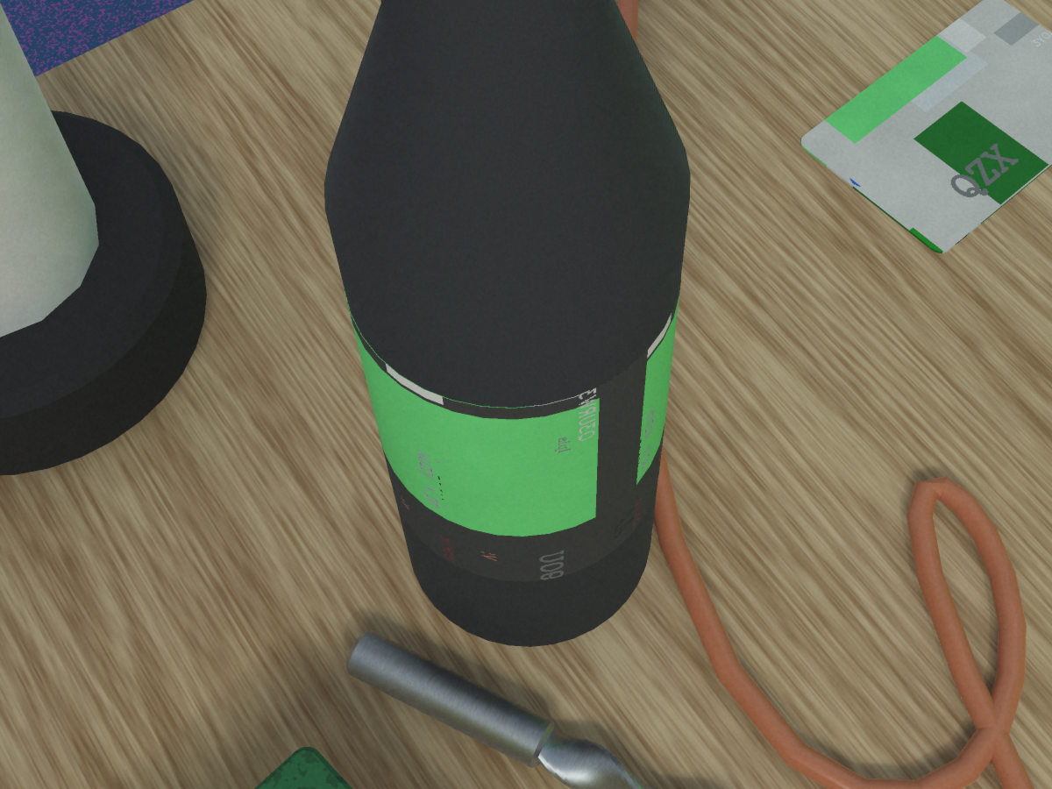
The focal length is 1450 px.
Along the viewing direction, how far away is point (522, 54)? No need to be exact.
190 mm
What's the straight distance from point (193, 195) over to point (454, 202)? No need to be exact.
222 mm
distance camera point (524, 231)
No need to be exact.
210 mm
Tell me how far into the scene point (193, 195) sits, measured from the camera. No need to be exact.
411 mm
Is point (401, 657) less than 160 mm away from where the picture was taken?
No
Tell me the distance from the viewpoint to point (1012, 502). No need to be exact.
356 mm
What's the depth of point (637, 497) in this frame? No need to be exact.
298 mm
